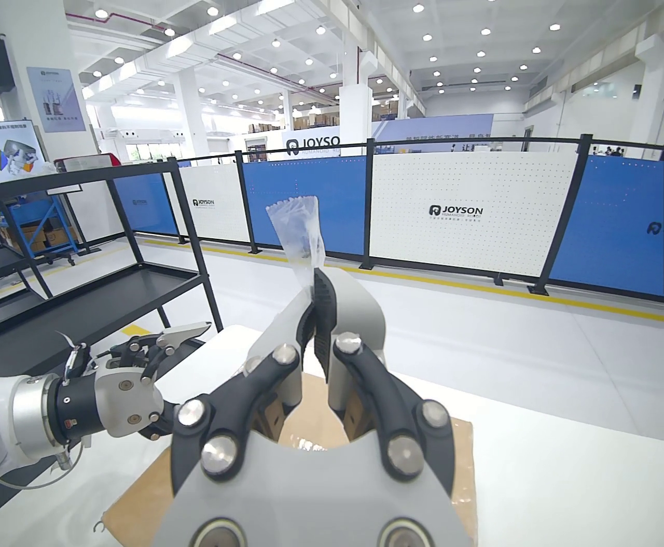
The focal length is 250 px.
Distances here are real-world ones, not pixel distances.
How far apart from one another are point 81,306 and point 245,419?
0.88 m

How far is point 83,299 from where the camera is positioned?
693mm

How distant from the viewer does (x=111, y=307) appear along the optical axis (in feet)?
2.09

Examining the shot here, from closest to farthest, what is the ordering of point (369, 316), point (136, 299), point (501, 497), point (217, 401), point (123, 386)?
point (217, 401) < point (369, 316) < point (123, 386) < point (501, 497) < point (136, 299)

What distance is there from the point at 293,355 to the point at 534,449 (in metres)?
0.52

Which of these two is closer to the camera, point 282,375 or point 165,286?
point 282,375

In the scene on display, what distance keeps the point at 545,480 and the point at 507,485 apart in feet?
0.20

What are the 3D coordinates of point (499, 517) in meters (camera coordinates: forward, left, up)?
(0.306, -0.229, -0.332)

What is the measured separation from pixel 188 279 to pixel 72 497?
0.56 meters

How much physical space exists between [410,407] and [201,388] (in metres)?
0.59

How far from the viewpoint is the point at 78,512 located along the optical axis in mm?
319

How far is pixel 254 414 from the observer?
0.220ft

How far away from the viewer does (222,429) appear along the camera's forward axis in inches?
2.36

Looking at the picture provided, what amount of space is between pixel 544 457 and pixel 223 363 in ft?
2.10

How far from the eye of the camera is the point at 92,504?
331 mm

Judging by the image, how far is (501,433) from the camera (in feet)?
1.33

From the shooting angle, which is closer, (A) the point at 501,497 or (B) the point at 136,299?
(A) the point at 501,497

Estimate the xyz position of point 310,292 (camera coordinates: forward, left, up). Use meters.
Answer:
(0.116, 0.008, -0.011)

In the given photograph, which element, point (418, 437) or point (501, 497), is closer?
point (418, 437)

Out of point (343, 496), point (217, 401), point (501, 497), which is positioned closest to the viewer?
point (343, 496)

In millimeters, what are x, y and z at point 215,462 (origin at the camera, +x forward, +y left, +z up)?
(51, 24, -41)

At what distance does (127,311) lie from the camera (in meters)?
0.61

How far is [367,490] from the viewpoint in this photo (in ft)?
0.16
